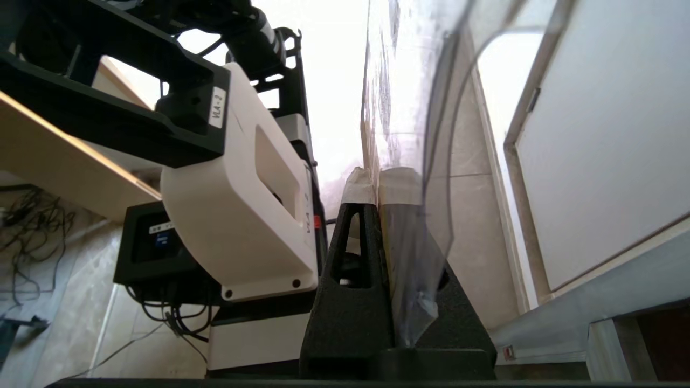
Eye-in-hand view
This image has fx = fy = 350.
The picture puts the spot at pixel [653, 262] at a depth of 8.7 inches.
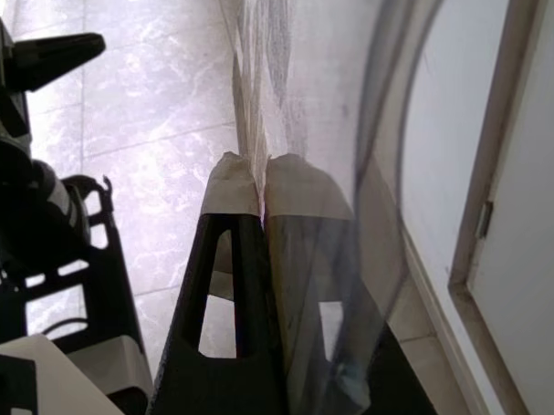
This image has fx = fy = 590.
The picture puts the spot at pixel [466, 169] at a depth of 40.0 inches.
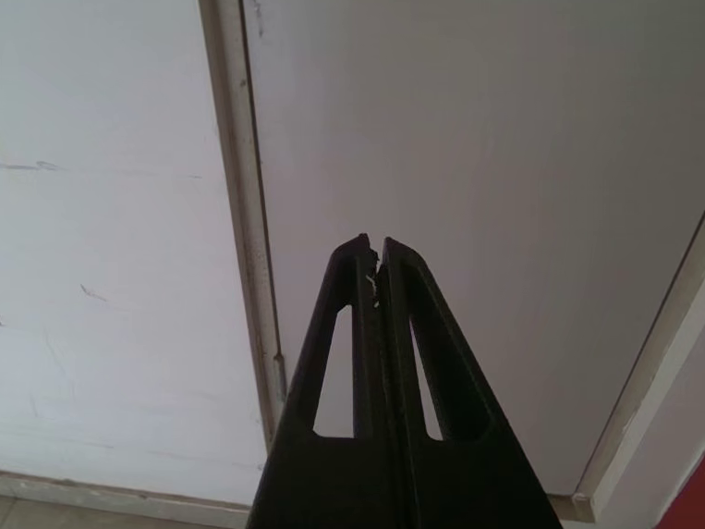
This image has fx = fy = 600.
The picture puts the spot at pixel [646, 24] at a depth of 22.6 inches.
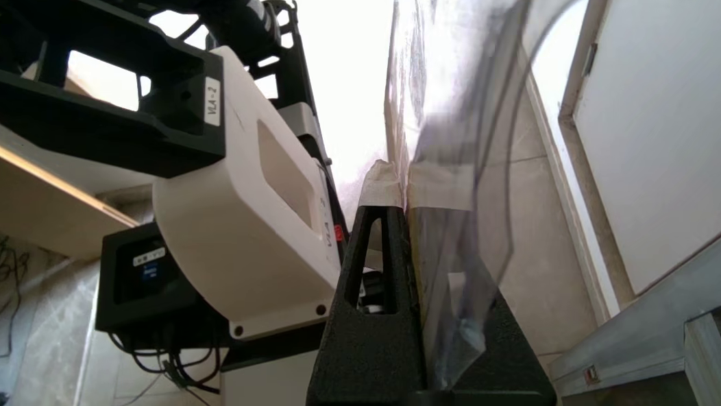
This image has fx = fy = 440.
The picture puts the spot at pixel [242, 171] at a depth of 11.4 inches.
